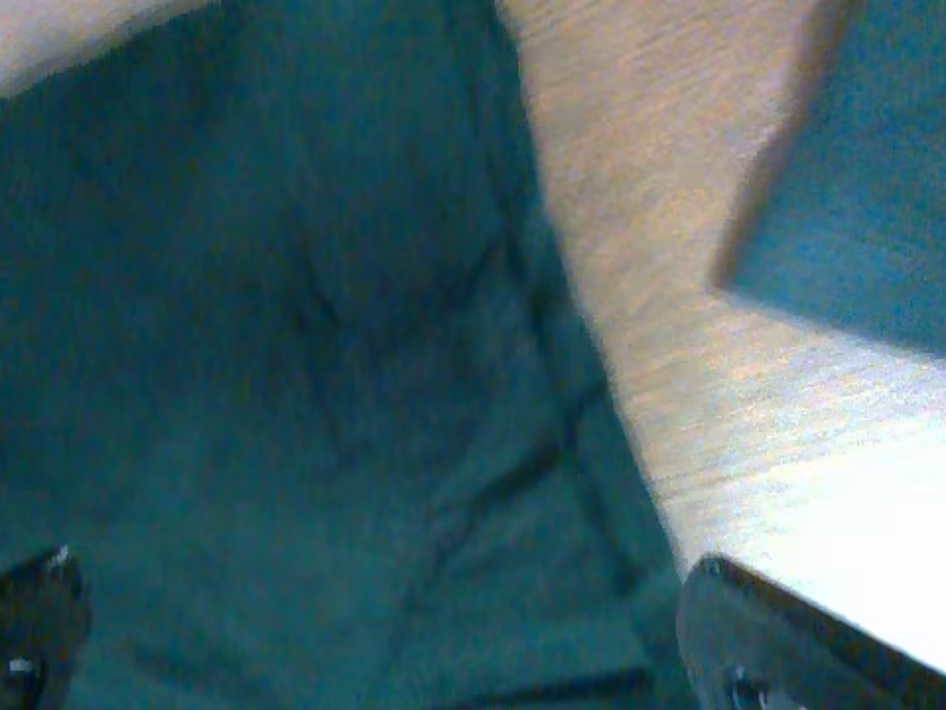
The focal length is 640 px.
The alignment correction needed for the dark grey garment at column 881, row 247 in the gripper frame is 0.117 meters to the right and 0.032 meters up.
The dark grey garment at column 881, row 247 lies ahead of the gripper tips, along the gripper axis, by 0.075 meters.
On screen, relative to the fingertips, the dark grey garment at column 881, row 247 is higher.
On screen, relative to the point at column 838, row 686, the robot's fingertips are higher.
